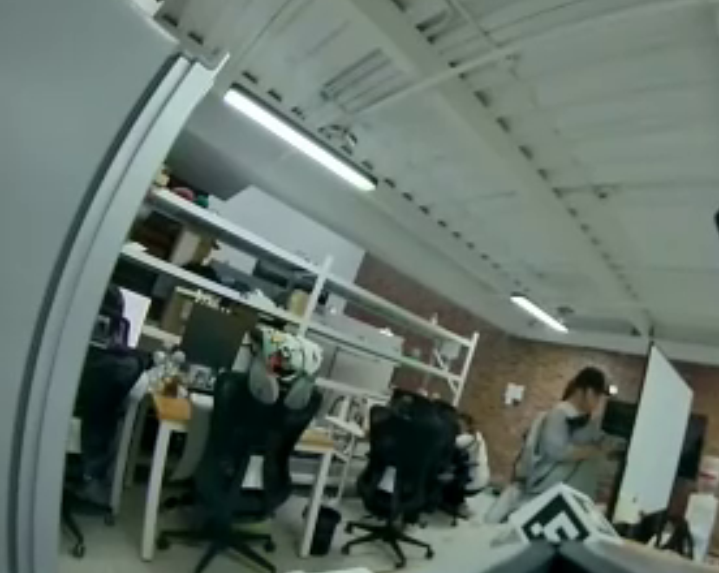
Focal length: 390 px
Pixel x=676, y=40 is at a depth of 1.170 meters.
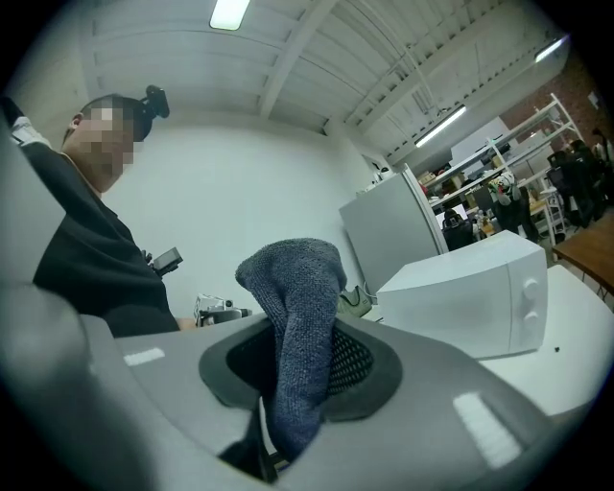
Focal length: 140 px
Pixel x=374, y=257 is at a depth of 0.853 meters.
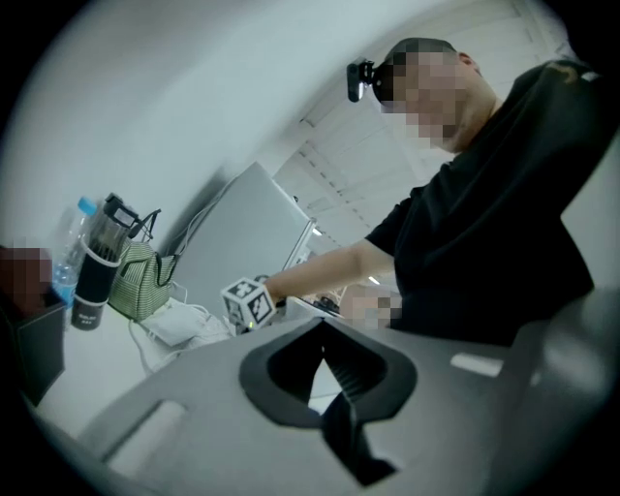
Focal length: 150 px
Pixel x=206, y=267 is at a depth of 0.528 meters.
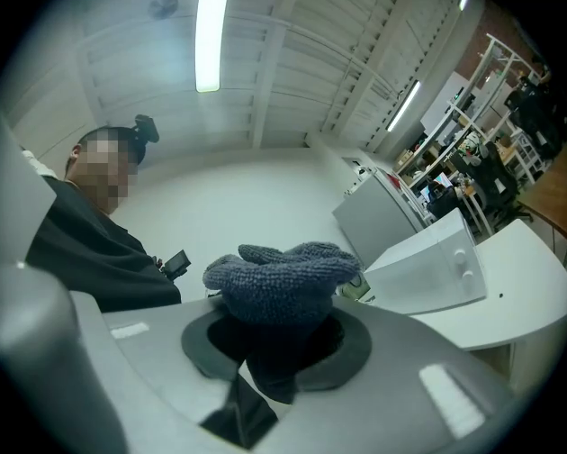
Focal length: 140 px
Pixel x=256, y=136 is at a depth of 1.404 meters.
